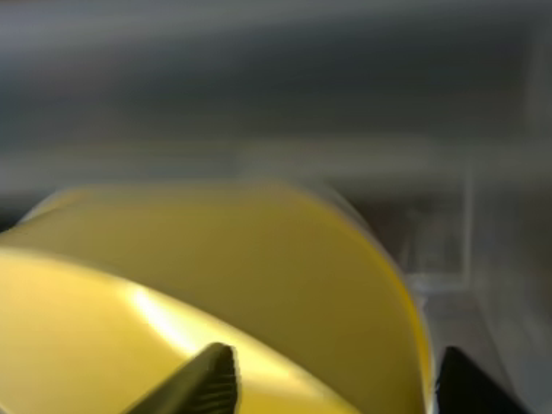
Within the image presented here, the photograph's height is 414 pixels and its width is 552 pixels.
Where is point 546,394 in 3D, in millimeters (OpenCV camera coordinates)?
(105, 72, 170)

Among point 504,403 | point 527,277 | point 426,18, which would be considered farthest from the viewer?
point 527,277

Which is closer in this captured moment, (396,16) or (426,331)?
(396,16)

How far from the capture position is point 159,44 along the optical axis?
0.154 meters

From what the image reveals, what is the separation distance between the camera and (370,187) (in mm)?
156

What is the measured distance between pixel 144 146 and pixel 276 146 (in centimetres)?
4.5

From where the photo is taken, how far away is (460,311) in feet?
0.542

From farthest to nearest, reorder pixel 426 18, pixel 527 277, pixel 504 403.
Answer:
1. pixel 527 277
2. pixel 426 18
3. pixel 504 403

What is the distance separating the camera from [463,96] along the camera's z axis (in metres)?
0.140

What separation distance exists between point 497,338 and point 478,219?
0.160 feet

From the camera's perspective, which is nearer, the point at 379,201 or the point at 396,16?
the point at 396,16

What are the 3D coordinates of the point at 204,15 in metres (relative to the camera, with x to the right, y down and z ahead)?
(-0.021, -0.059, 0.148)

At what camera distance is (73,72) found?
0.535ft

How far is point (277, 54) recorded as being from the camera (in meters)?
0.148

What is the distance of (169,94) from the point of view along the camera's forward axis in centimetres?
15.9

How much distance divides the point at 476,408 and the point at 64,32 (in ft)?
0.521

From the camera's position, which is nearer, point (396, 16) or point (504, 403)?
point (504, 403)

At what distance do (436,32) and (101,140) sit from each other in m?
0.115

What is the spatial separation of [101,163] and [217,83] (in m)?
0.052

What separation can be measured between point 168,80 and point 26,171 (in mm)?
64

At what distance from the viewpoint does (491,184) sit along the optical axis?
0.484 feet

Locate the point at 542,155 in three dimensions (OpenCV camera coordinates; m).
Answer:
(0.085, -0.016, 0.141)

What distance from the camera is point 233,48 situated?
0.150 meters
